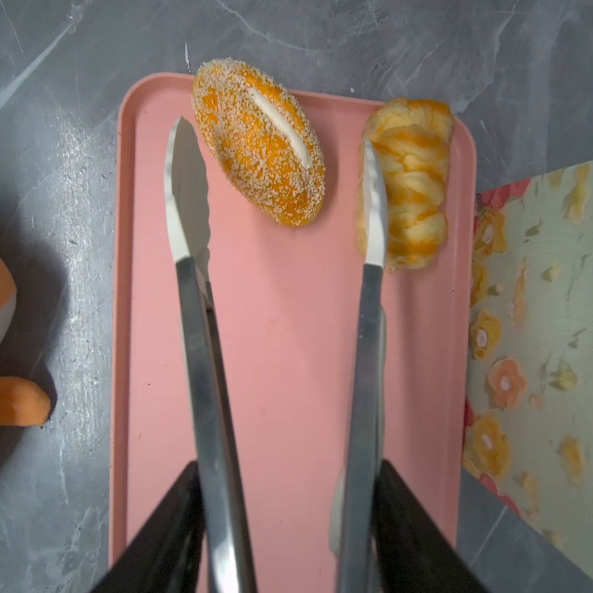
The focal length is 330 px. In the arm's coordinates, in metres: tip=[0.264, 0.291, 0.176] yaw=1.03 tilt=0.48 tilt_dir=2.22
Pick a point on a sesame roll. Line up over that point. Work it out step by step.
Sesame roll: pixel (259, 144)
Spot straight below the gripper: (241, 353)
Offset right in the image ≈ 0.008 m
Offset up in the image ≈ 0.127 m
Image right, in the arm's axes = (cos(yaw), sin(yaw)) = (cos(1.03), sin(1.03)) = (0.515, 0.857)
Image up, in the arm's axes = (-sin(yaw), cos(yaw)) = (-0.857, 0.515)
Move = offset right × image right + offset up × image up = 0.008 × (0.515, 0.857) + 0.127 × (-0.857, 0.515) = (-0.105, 0.072) m
New position = tip + move = (0.264, 0.291) + (-0.105, 0.072) = (0.159, 0.363) m
Length of the move = √((-0.105)² + 0.072²) = 0.127 m
Lined up before moving (within 0.02 m)? 0.127 ≥ 0.02, so no
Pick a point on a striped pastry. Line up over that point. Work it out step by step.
Striped pastry: pixel (411, 179)
Spot straight below the gripper: (241, 353)
Offset right in the image ≈ 0.109 m
Offset up in the image ≈ 0.113 m
Image right, in the arm's axes = (cos(yaw), sin(yaw)) = (cos(1.03), sin(1.03)) = (0.515, 0.857)
Image up, in the arm's axes = (-sin(yaw), cos(yaw)) = (-0.857, 0.515)
Move = offset right × image right + offset up × image up = 0.109 × (0.515, 0.857) + 0.113 × (-0.857, 0.515) = (-0.041, 0.152) m
New position = tip + move = (0.264, 0.291) + (-0.041, 0.152) = (0.223, 0.443) m
Length of the move = √((-0.041)² + 0.152²) = 0.157 m
Lined up before moving (within 0.02 m)? 0.157 ≥ 0.02, so no
